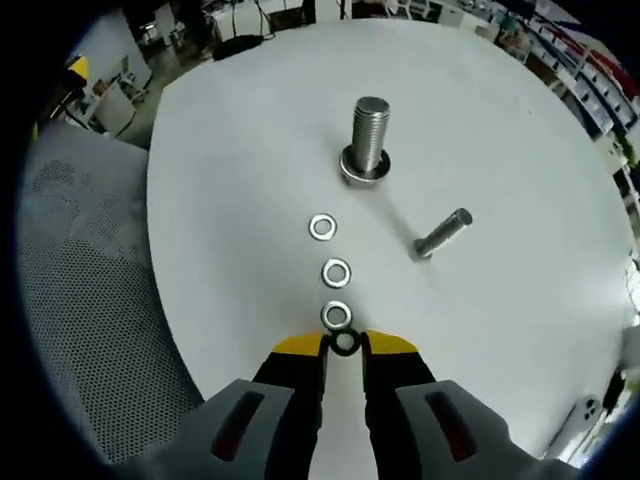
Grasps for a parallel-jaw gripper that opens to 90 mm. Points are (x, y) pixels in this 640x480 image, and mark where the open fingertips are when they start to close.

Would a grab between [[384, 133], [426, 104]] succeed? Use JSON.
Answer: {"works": false, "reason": "finger_hits_object"}

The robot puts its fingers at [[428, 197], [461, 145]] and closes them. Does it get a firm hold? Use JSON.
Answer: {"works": false, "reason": "misses"}

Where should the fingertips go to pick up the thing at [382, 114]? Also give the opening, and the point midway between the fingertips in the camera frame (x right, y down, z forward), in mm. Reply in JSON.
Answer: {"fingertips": [[338, 170], [394, 122]], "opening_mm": 61, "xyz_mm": [21, -62, 122]}

